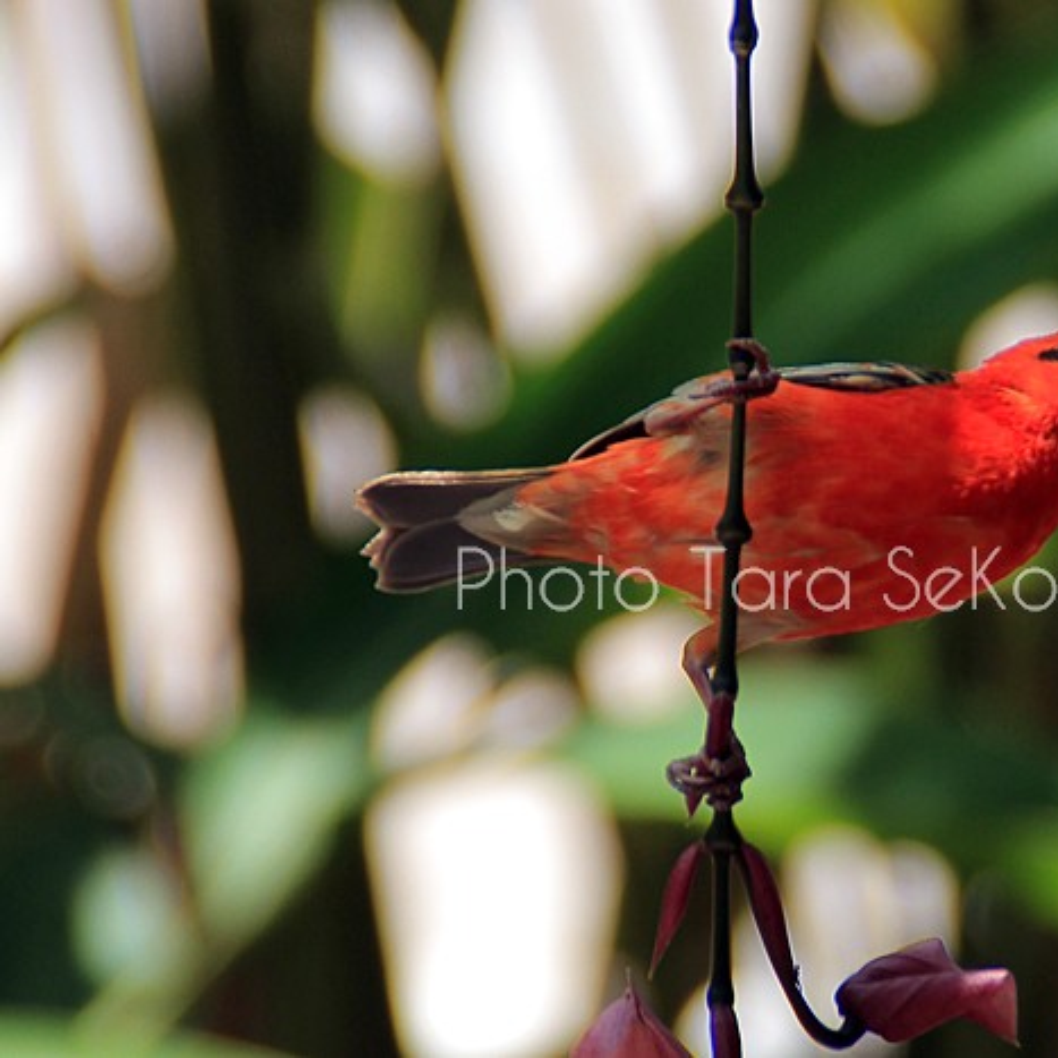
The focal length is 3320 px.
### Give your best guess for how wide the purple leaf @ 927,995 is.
1.4 cm

